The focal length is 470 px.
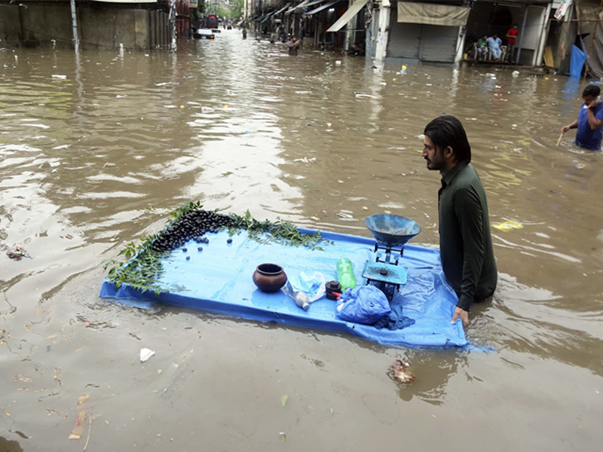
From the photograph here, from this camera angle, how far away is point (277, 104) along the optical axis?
36.6 ft

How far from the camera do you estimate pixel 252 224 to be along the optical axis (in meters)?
4.73

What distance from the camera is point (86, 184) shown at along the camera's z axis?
559cm

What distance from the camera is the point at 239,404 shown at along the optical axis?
2656 mm

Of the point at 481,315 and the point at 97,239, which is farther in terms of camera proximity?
the point at 97,239

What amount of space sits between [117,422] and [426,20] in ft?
74.4

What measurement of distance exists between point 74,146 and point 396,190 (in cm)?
469

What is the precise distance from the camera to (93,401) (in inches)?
103

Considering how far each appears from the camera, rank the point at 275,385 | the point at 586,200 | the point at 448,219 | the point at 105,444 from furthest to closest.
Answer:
the point at 586,200
the point at 448,219
the point at 275,385
the point at 105,444

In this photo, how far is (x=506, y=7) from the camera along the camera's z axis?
933 inches

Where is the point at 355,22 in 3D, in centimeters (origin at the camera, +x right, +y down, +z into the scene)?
(330, -1245, 2892)

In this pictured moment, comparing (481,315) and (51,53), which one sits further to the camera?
(51,53)

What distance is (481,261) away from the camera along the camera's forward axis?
3260mm

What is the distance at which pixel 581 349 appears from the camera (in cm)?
327

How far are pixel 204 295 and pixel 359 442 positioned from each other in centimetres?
162

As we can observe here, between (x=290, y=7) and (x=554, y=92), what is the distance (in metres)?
36.2

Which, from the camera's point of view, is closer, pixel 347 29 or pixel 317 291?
pixel 317 291

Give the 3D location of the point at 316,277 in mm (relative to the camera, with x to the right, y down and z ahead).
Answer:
(120, 420, 3838)

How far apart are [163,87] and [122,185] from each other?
7.56 m

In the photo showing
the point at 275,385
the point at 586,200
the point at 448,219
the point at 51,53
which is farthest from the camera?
the point at 51,53

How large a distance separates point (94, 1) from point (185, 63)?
7440 millimetres

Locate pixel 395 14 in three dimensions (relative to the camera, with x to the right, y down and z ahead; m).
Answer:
(4.56, -10.27, 22.92)

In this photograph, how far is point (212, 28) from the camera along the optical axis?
191 feet
